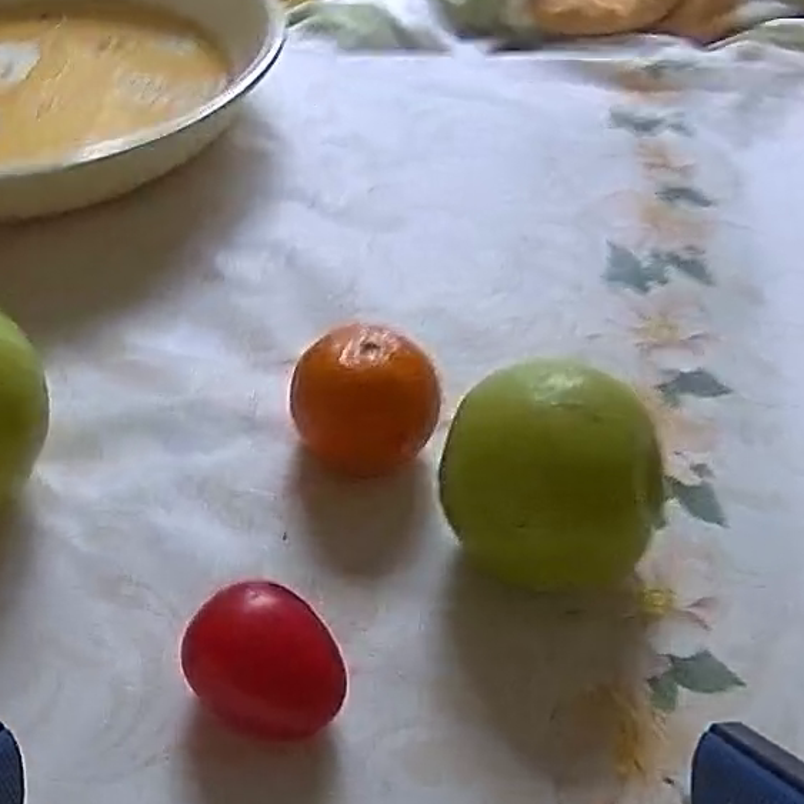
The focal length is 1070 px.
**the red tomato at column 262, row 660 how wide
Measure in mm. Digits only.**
35

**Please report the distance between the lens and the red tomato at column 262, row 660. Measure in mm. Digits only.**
207

